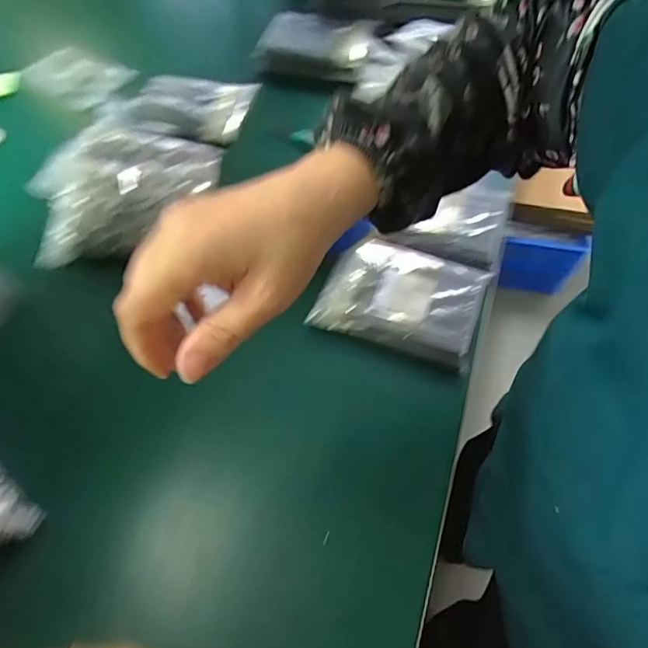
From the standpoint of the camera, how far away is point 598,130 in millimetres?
233

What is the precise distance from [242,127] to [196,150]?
0.087 m

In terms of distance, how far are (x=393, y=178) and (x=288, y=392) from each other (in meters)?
0.356

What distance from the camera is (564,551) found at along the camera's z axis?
26.0 centimetres

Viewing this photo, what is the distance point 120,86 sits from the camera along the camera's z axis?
0.864 meters

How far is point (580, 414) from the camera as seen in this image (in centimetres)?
23.5

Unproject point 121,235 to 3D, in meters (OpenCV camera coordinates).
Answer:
(-0.263, -0.116, 0.599)

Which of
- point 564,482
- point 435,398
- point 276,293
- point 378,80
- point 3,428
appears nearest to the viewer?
point 276,293

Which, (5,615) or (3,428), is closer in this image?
(5,615)

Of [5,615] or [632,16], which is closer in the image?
[632,16]

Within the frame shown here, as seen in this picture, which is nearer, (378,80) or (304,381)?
(304,381)

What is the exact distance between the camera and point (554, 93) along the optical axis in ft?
0.808

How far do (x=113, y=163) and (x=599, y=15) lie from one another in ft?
2.005

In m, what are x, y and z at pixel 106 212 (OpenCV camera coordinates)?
(-0.283, -0.145, 0.597)

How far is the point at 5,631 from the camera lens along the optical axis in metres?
0.549

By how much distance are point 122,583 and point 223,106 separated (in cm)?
75.0

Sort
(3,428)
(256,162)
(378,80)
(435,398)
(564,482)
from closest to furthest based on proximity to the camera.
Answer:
(564,482), (435,398), (3,428), (256,162), (378,80)

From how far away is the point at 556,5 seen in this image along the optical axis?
0.806ft

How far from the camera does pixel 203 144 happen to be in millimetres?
730

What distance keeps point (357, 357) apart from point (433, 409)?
10.3cm

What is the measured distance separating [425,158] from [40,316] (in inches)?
24.94

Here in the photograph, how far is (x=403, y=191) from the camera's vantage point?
0.234 m

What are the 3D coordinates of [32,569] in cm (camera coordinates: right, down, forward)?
(-38.0, 31.9, 60.0)
